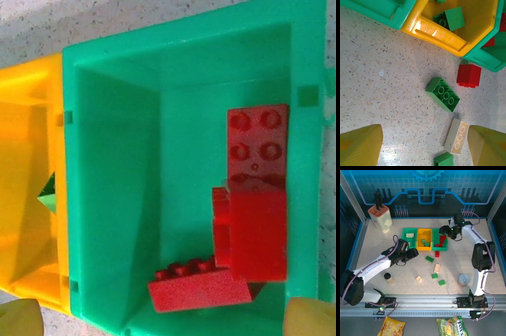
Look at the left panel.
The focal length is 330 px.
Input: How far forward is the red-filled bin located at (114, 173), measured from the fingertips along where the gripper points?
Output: 10.5 cm
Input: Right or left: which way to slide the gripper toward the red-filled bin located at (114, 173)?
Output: left
